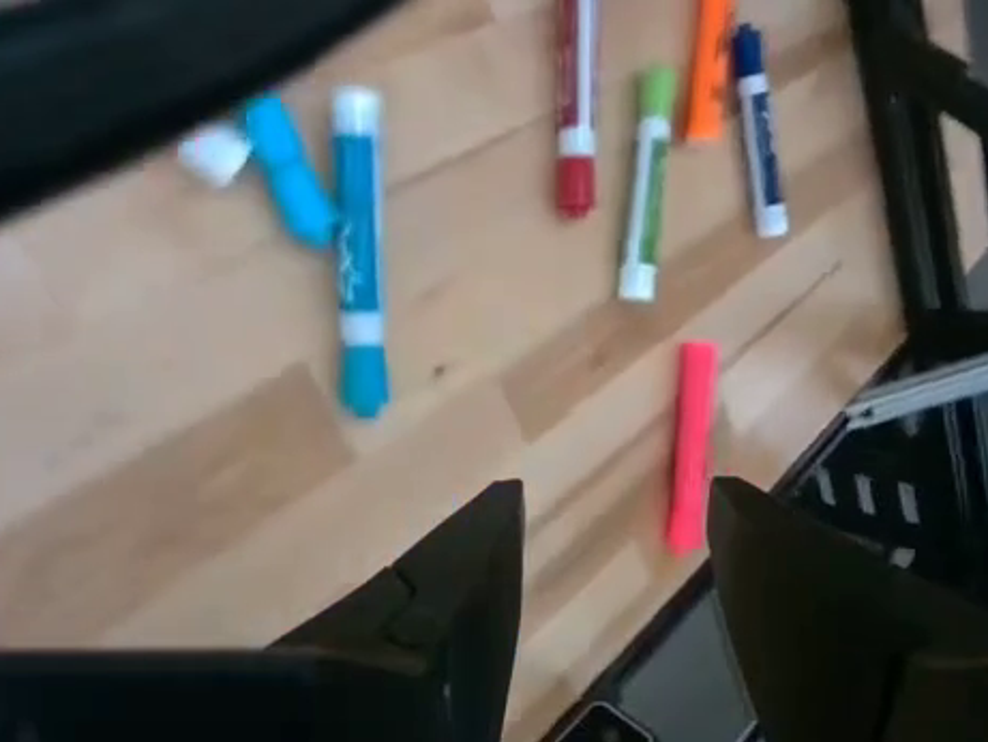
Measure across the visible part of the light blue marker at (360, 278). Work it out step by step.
Physical size ≈ 12.2 cm
Opposite edges: (355, 86), (365, 416)
Apparent size = sqrt((365 - 355)^2 + (416 - 86)^2) = 330 px
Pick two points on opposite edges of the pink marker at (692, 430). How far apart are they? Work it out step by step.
Physical size ≈ 12.2 cm
Opposite edges: (684, 552), (699, 341)
Apparent size = sqrt((699 - 684)^2 + (552 - 341)^2) = 212 px
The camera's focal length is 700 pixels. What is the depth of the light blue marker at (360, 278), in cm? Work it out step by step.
Depth = focal length * physical size / apparent size = 700 * 12.2 / 330 = 25.9 cm
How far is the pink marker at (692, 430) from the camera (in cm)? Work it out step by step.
Depth = focal length * physical size / apparent size = 700 * 12.2 / 212 = 40.3 cm
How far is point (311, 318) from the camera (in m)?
0.27
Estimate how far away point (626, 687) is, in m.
0.39
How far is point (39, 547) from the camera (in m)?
0.22
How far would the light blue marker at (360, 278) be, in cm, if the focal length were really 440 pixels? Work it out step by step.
Depth = focal length * physical size / apparent size = 440 * 12.2 / 330 = 16.3 cm
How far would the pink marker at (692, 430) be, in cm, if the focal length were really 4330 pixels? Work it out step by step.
Depth = focal length * physical size / apparent size = 4330 * 12.2 / 212 = 249.2 cm
